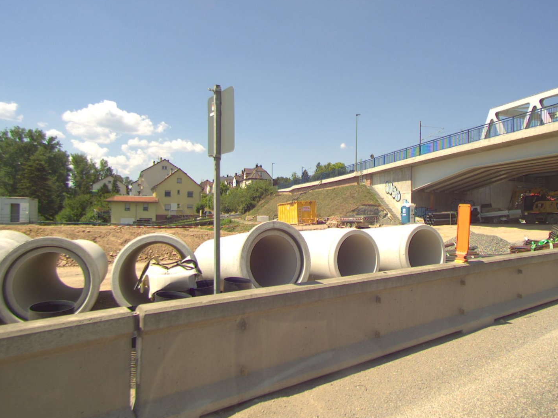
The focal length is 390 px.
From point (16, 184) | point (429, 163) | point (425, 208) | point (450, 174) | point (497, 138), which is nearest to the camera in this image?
point (497, 138)

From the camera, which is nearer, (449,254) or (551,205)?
(449,254)

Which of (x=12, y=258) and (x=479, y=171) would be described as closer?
(x=12, y=258)

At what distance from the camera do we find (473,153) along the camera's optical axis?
36.3 metres

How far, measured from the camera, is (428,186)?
46.0 m

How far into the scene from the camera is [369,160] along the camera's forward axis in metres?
52.9

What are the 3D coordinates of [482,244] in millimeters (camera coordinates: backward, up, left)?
(-16361, -1468, -8706)

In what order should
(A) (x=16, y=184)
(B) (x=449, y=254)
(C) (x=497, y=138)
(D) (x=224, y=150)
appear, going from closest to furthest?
(D) (x=224, y=150)
(B) (x=449, y=254)
(C) (x=497, y=138)
(A) (x=16, y=184)

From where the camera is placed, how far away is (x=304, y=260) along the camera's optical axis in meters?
6.76

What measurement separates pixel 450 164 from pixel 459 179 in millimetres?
5345

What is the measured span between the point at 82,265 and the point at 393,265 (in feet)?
17.1

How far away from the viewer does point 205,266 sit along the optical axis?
8012mm

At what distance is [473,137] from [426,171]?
29.6 ft

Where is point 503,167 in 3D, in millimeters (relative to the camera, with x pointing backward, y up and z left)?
(-39969, 4141, -23534)

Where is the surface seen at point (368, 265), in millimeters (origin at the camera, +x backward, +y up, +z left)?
(-7356, -1026, -1701)

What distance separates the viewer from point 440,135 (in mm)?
38760

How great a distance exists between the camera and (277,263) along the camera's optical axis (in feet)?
24.4

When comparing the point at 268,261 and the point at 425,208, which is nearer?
the point at 268,261

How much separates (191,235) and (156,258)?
40.8 feet

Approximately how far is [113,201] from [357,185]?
5101 cm

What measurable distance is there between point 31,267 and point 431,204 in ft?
149

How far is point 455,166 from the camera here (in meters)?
40.4

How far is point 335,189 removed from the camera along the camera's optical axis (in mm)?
55115
